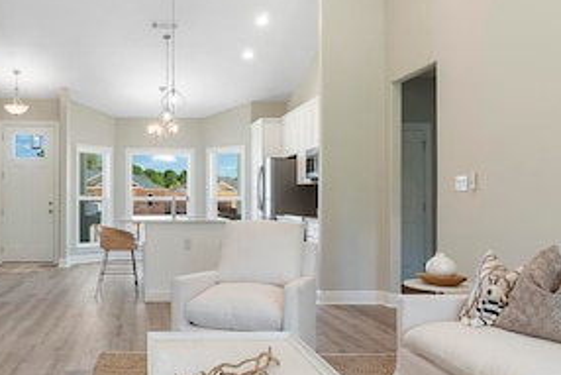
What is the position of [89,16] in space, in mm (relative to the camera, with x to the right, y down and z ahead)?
(-2249, -2000, 5958)

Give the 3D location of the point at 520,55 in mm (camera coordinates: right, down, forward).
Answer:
(1485, -846, 3953)

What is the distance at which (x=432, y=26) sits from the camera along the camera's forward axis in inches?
192

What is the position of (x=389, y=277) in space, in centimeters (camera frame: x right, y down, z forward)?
(97, 88, 550)

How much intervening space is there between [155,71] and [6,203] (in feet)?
10.7

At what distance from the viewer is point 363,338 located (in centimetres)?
421

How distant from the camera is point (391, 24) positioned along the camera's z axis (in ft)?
18.2

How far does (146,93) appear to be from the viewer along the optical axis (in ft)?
27.3

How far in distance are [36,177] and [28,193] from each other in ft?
0.95

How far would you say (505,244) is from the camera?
410cm

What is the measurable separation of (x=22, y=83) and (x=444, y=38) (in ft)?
19.3

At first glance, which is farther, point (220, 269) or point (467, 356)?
point (220, 269)

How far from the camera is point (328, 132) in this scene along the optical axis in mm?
5553

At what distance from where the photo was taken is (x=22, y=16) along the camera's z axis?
19.1 feet

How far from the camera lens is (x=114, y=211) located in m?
9.25

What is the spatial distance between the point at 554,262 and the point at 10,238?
298 inches

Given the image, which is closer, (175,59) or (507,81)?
(507,81)

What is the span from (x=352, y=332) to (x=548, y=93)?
82.8 inches

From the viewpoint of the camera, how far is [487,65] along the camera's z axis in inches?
168

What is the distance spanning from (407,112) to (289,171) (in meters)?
1.52

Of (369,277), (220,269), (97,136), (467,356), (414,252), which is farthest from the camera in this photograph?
(97,136)

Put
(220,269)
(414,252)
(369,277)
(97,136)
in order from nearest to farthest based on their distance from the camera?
(220,269) < (369,277) < (414,252) < (97,136)

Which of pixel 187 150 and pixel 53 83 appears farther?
pixel 187 150
